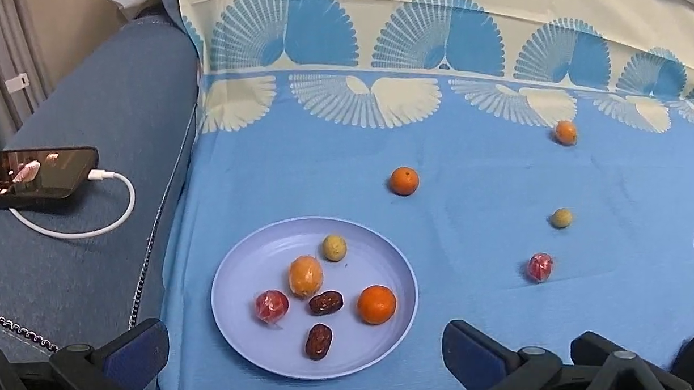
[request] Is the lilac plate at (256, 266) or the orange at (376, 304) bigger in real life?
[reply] The lilac plate
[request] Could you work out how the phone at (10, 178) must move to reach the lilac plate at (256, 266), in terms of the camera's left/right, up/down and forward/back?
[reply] Right: 21.2 centimeters, then down: 8.7 centimeters, then forward: 14.4 centimeters
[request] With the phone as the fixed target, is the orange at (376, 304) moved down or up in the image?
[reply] Up
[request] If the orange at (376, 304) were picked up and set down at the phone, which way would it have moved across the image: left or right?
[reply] Left
